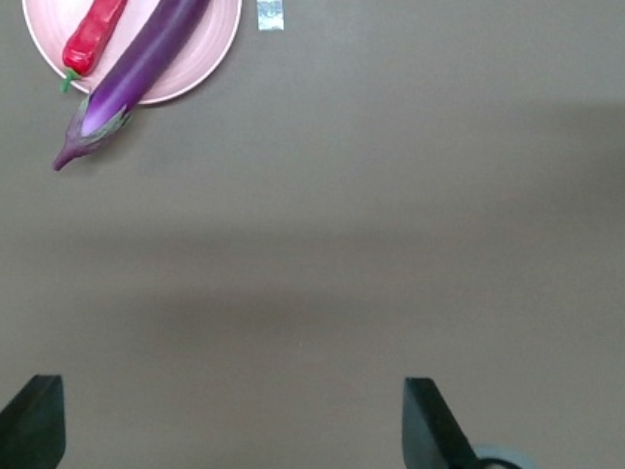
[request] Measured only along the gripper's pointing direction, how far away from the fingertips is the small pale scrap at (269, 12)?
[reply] around 0.405 m
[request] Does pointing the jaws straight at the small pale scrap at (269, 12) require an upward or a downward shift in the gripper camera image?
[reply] up
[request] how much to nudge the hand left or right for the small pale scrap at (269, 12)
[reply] right: 0.007 m
